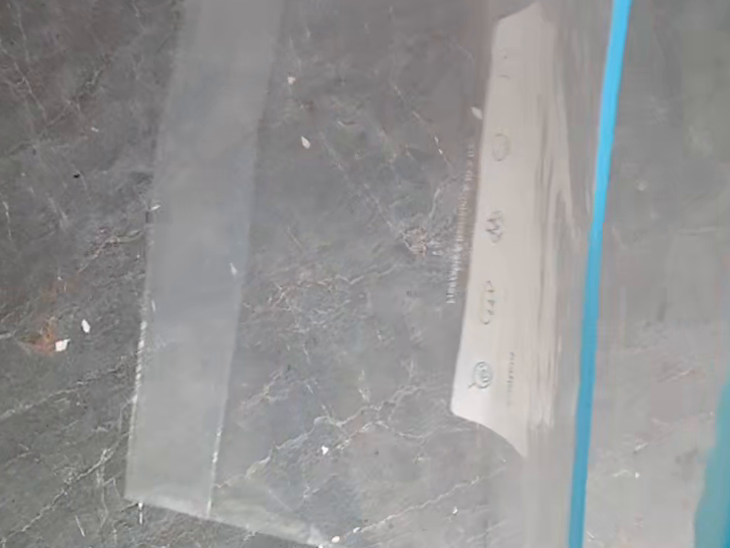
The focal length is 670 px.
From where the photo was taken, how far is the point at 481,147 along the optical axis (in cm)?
26.3

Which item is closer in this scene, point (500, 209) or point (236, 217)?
point (500, 209)

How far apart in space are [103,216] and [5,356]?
0.245ft

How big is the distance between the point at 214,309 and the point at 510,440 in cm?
13.4

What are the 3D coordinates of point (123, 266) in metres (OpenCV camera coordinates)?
(-0.093, -0.002, 0.331)

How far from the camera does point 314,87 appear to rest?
295 millimetres

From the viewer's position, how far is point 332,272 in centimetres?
28.9

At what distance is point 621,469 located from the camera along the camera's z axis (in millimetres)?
233

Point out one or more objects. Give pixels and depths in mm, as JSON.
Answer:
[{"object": "empty zip-top bag", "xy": [354, 178], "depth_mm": 286}]

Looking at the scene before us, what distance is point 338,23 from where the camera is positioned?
0.291 meters

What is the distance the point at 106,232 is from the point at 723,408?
264 mm

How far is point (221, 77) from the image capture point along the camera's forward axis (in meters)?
0.314

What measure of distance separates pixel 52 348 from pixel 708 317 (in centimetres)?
27.8

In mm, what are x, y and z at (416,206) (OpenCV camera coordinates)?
(22, -25, 274)

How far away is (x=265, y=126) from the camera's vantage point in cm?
30.4

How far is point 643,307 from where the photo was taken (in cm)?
23.2

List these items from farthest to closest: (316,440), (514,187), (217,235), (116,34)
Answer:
(116,34) > (217,235) > (316,440) > (514,187)

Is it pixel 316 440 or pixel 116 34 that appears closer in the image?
pixel 316 440
